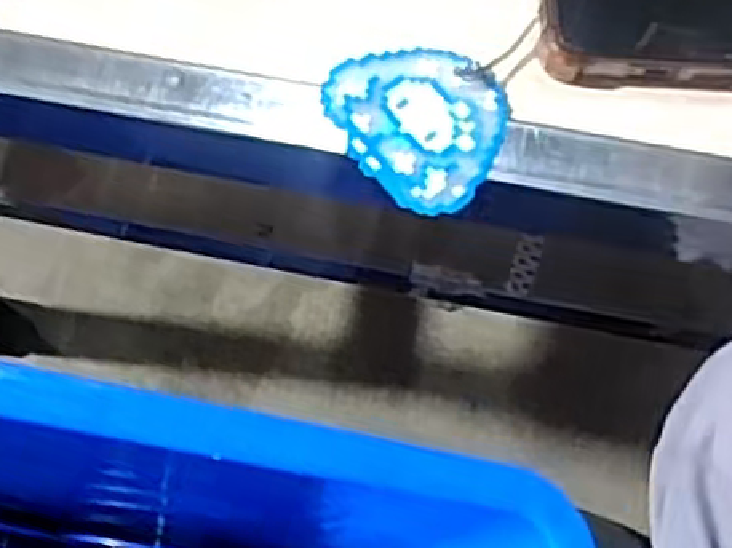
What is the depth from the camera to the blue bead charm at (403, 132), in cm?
35.0
